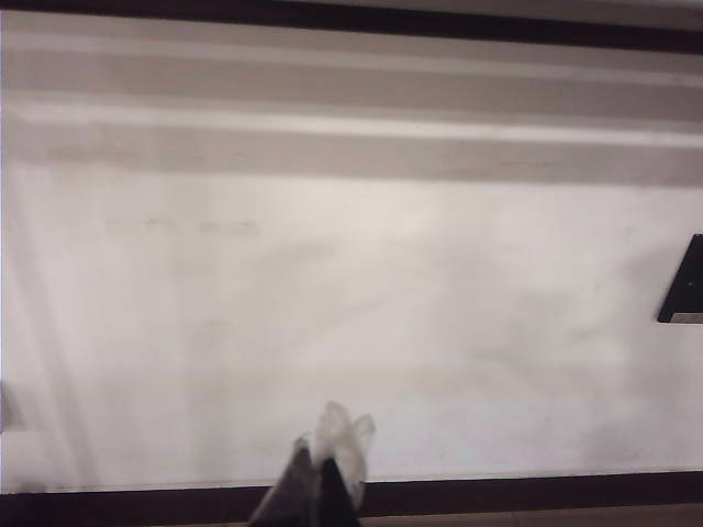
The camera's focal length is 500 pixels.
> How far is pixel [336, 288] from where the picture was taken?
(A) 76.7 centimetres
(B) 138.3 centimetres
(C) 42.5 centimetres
C
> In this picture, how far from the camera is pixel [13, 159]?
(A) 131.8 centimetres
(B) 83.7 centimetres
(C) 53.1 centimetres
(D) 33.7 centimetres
D
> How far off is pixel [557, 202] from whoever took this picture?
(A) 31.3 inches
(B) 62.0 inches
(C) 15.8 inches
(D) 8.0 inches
C
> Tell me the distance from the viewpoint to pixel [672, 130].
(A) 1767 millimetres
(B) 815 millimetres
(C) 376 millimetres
C
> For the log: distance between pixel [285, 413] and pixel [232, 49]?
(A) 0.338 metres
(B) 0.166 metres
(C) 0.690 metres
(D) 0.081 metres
A
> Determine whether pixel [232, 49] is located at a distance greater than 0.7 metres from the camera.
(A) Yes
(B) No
B
